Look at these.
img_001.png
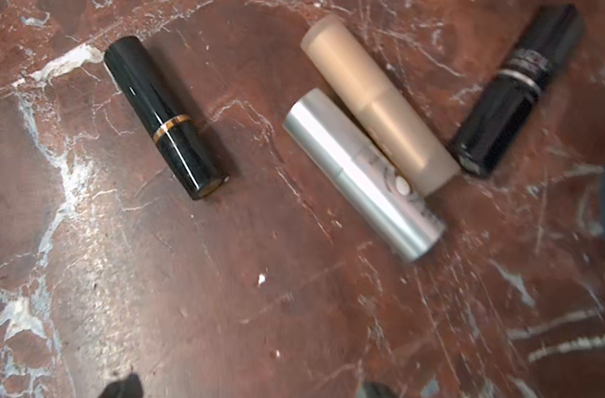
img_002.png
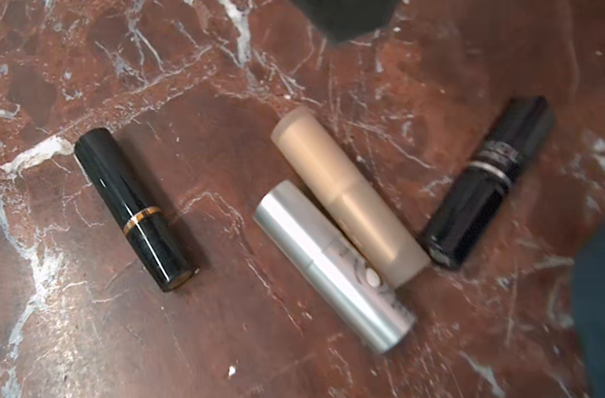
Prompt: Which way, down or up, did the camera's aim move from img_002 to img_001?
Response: down

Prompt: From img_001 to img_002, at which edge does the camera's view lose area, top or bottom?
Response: bottom

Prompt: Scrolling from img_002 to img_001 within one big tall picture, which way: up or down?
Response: down

